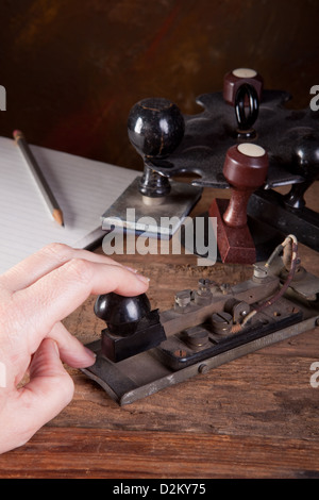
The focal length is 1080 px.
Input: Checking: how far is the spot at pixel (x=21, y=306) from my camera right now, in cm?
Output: 66.3 centimetres.
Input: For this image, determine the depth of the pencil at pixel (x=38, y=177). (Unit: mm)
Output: 914 millimetres.
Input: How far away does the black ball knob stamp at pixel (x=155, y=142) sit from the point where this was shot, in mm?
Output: 825 millimetres.
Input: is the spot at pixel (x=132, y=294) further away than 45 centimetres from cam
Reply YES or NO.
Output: YES.
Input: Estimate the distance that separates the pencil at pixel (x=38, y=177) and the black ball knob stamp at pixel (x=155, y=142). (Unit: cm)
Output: 13.5 centimetres.
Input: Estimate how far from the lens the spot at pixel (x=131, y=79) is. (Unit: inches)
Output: 46.5 inches.
